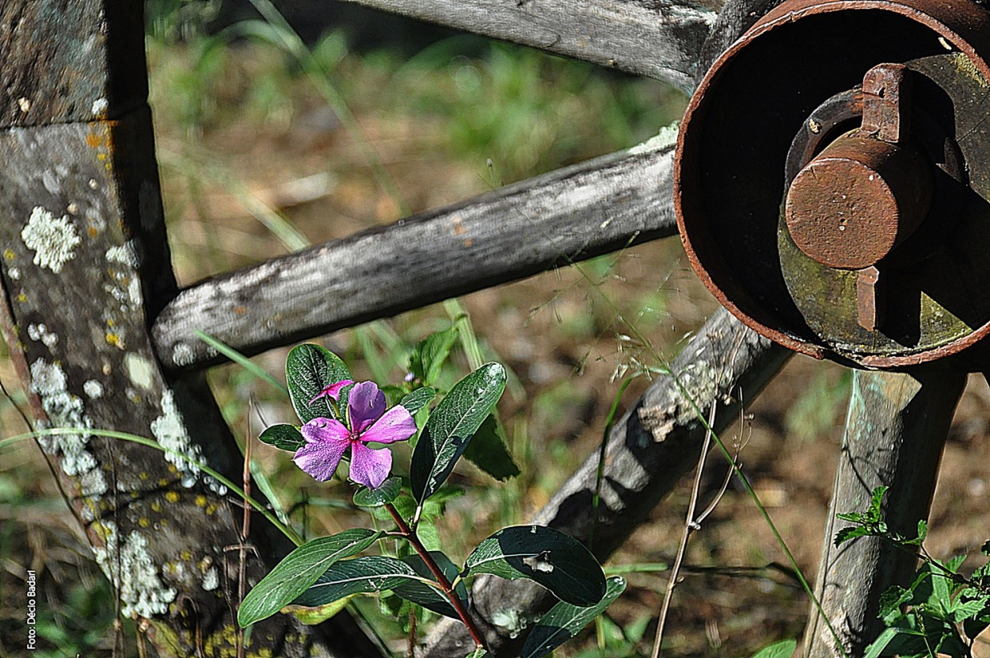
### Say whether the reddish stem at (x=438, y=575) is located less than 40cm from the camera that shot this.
no

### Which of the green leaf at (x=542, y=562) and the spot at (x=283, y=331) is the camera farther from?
spot at (x=283, y=331)

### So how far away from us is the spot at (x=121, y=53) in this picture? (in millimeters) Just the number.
857

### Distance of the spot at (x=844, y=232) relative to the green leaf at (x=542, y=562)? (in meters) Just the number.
0.218

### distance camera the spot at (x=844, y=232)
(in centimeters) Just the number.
70.6

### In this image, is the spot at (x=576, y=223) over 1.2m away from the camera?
no

